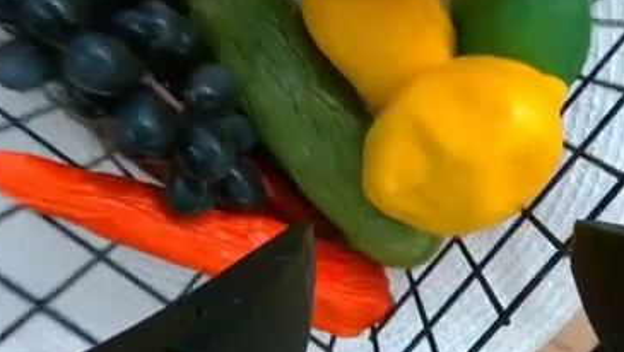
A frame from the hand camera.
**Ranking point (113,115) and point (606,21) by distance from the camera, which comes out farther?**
point (606,21)

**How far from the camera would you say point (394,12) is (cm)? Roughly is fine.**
18 centimeters

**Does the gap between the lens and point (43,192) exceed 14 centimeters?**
yes

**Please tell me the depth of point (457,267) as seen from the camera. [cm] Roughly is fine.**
24 centimeters

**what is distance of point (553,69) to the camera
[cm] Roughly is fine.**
18 centimeters

